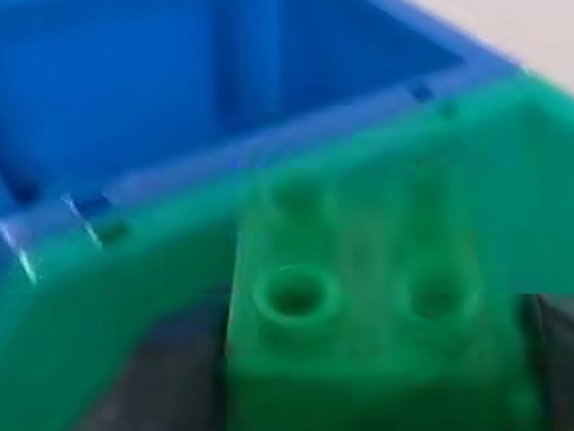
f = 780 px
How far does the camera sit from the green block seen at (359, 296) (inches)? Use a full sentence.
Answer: From where the picture was taken, the green block seen at (359, 296) is about 3.6 in away.
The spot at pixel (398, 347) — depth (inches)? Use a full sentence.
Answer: The z-distance from the camera to the spot at pixel (398, 347) is 3.4 in.
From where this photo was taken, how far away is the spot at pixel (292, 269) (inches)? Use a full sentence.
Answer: The camera is separated from the spot at pixel (292, 269) by 3.7 in.
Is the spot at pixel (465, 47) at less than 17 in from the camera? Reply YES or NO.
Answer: YES
